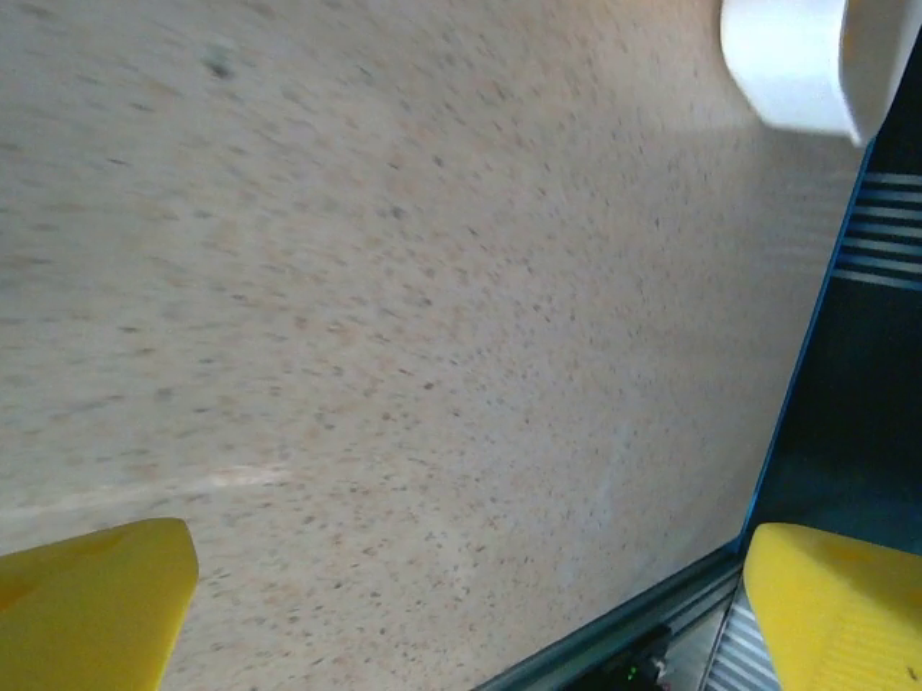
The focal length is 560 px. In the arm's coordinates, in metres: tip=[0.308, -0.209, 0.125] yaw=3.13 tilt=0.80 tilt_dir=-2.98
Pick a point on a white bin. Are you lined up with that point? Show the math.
White bin: at (784, 64)
Going straight down, the gripper lands at: (205, 367)
Gap right in the picture ≈ 0.298 m
Gap up in the picture ≈ 0.102 m
Picture right, in the arm's axes = (cos(yaw), sin(yaw)) = (cos(3.13), sin(3.13)) = (-1.000, 0.012)
Picture up, in the arm's axes = (-sin(yaw), cos(yaw)) = (-0.012, -1.000)
Move = gap right × picture right + gap up × picture up = 0.298 × (-1.000, 0.012) + 0.102 × (-0.012, -1.000) = (-0.299, -0.098) m
New position = tip + move = (0.308, -0.209) + (-0.299, -0.098) = (0.009, -0.307) m
Length of the move = √((-0.299)² + (-0.098)²) = 0.315 m
Lined up (within 0.02 m)? 0.315 ≥ 0.02, so no
